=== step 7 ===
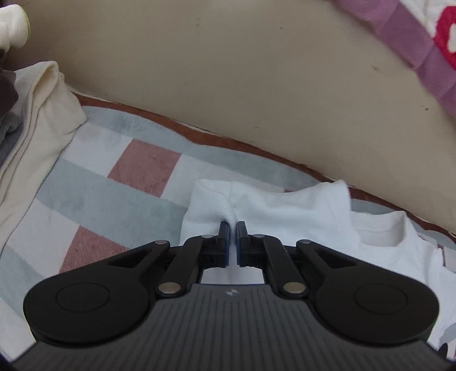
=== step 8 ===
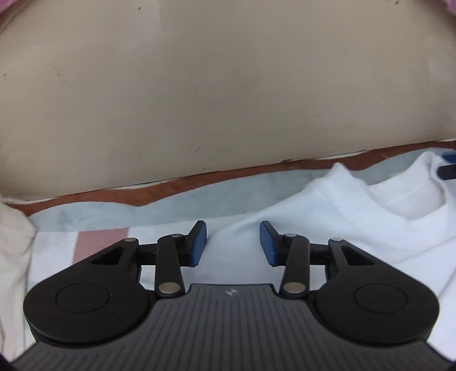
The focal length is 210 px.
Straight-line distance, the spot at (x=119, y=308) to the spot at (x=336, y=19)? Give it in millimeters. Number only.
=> 250
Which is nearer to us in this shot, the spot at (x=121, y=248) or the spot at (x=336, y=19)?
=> spot at (x=121, y=248)
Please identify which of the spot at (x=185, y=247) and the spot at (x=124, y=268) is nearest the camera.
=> spot at (x=124, y=268)
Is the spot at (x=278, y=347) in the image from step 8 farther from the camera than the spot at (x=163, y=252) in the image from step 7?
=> No.
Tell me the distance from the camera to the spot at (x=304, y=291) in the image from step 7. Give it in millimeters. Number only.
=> 61
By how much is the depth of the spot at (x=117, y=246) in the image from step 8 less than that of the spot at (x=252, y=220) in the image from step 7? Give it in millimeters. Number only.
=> 90
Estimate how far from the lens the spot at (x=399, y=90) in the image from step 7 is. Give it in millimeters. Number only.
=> 183
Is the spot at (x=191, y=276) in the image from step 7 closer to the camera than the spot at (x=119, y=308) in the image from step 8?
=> No.
